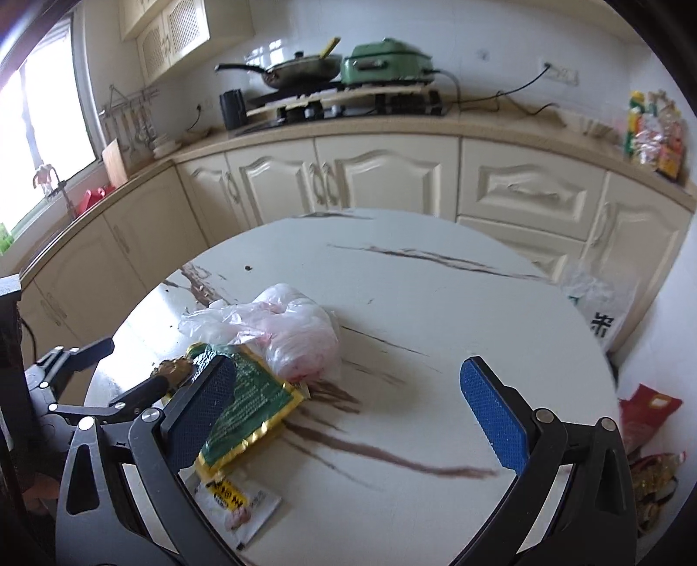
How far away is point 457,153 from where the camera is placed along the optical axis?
57.2 centimetres

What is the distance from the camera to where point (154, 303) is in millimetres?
309

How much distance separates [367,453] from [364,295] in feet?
0.498

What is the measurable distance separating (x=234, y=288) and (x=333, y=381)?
17.7 centimetres

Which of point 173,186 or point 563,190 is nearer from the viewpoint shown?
point 563,190

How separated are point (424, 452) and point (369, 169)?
0.702m

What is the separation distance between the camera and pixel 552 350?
0.179 m

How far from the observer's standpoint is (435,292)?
25.6cm

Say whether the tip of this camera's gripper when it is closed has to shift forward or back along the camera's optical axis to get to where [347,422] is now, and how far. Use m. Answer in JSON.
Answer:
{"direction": "forward", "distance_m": 0.045}

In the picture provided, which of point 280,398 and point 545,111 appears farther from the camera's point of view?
point 545,111

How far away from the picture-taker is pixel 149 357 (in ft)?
0.781

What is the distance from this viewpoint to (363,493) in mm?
133

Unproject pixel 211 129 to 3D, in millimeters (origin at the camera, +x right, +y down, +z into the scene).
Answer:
(-910, -1015, 1439)

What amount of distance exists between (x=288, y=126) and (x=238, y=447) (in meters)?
0.846

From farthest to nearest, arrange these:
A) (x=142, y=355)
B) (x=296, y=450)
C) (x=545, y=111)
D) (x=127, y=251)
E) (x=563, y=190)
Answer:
(x=127, y=251) > (x=545, y=111) > (x=563, y=190) > (x=142, y=355) > (x=296, y=450)

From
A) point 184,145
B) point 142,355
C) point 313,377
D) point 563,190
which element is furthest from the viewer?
point 184,145

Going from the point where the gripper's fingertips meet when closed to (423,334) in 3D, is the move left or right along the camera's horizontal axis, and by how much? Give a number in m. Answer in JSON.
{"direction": "right", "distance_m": 0.066}

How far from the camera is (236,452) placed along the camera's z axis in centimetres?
14.7

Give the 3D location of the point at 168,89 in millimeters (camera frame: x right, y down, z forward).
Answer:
(-1204, -1296, 1173)

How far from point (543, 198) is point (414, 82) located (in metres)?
0.477

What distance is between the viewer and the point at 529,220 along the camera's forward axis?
587 mm

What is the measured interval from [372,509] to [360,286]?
0.680 feet

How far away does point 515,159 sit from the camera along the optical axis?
0.510 meters

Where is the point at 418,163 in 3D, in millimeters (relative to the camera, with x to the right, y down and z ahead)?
(187, -302, 636)

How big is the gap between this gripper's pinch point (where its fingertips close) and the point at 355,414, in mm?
78

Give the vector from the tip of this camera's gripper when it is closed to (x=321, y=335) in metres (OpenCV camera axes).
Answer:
(-0.019, 0.003, 0.063)

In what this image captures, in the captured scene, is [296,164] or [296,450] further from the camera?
[296,164]
